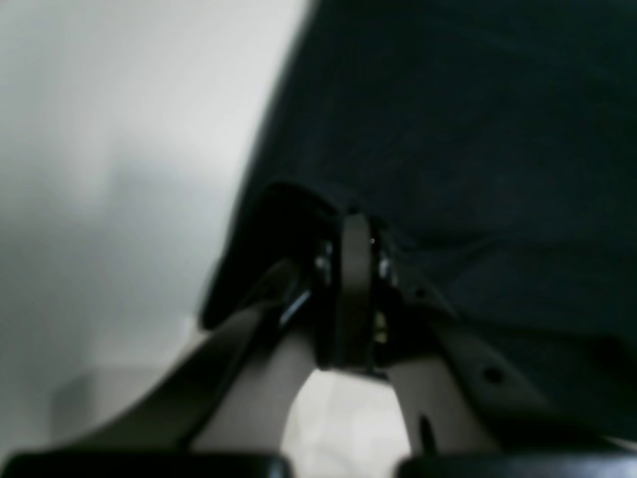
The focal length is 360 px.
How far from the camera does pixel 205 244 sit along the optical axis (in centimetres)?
19.8

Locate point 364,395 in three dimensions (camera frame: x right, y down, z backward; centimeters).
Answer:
(2.5, 8.4, -19.2)

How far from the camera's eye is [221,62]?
0.701ft

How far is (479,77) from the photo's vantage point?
20.7cm

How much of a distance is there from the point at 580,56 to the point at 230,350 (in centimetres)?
26.3

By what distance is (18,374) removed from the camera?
7.47 inches

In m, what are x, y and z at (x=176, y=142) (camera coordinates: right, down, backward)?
(-0.078, -0.054, -0.208)

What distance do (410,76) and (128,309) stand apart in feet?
0.651

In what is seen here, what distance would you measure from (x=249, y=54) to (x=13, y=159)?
14.0 cm

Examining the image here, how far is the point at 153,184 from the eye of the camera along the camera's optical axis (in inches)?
8.06

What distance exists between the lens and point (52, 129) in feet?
0.686

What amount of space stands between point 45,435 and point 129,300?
74 mm

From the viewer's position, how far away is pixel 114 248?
200 mm

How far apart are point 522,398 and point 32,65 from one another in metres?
0.279

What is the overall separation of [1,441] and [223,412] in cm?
20.3

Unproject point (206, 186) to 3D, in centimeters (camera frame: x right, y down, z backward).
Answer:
(-6.1, -2.9, -20.4)

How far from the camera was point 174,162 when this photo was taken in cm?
20.6

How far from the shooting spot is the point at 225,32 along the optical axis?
216mm
